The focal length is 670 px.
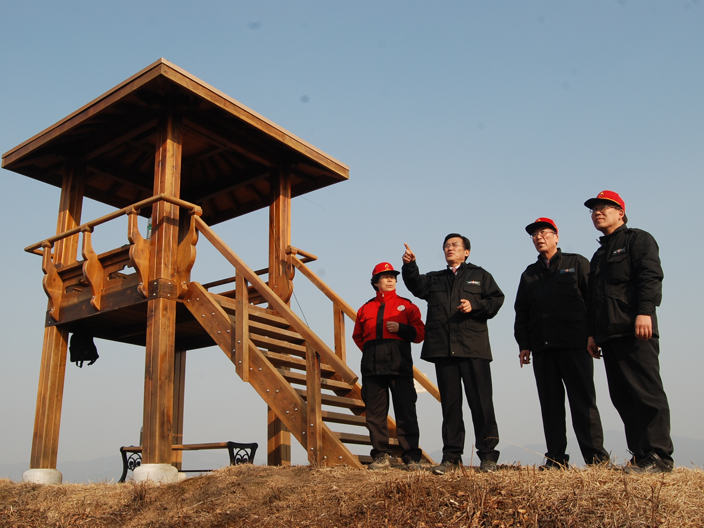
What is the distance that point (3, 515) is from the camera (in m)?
6.41

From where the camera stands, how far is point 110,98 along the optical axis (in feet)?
28.6

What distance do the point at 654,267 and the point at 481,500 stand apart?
7.01 ft

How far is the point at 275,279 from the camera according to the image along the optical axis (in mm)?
10102

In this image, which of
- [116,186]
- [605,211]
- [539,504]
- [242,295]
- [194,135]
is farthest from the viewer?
[116,186]

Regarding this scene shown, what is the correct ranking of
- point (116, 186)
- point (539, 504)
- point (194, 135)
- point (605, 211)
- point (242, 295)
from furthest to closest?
point (116, 186) → point (194, 135) → point (242, 295) → point (605, 211) → point (539, 504)

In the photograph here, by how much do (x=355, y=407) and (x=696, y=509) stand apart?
3937 millimetres

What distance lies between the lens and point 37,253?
9.80 m

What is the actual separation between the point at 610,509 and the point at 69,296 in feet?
26.0

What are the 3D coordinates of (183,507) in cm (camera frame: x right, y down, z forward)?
(-140, 202, 552)

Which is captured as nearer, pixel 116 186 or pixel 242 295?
pixel 242 295

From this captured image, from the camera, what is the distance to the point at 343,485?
16.7 ft

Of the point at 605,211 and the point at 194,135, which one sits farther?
the point at 194,135

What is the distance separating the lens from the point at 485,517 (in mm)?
4027

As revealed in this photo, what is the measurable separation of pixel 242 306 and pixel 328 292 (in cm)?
202

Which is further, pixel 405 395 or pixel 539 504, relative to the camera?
pixel 405 395

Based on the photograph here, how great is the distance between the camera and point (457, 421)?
5.56 metres

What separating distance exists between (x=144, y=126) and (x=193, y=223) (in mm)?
1782

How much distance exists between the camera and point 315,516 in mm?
4528

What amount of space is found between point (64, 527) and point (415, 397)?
3.29 meters

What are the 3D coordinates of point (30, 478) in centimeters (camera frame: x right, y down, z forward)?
(-411, 274, 846)

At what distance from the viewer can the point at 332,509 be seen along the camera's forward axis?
4.58 metres

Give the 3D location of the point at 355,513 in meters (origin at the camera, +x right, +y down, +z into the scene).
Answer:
(0.02, 1.65, 4.41)
